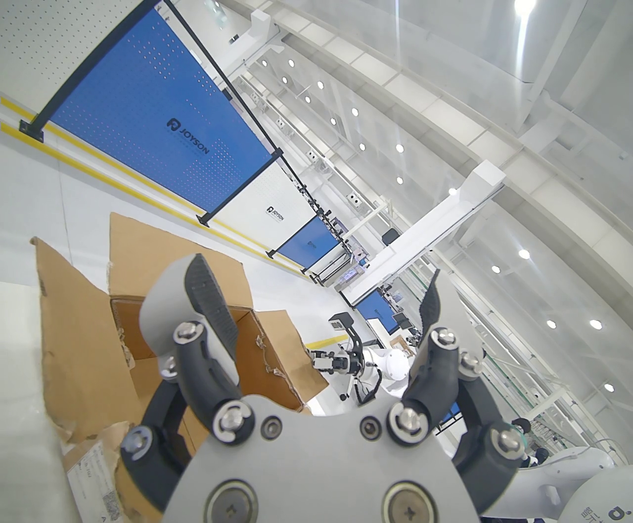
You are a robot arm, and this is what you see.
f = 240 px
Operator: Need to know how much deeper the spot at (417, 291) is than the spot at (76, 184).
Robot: 8.37 m
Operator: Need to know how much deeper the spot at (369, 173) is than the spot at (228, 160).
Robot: 8.19 m
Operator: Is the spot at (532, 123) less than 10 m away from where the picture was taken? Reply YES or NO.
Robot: YES
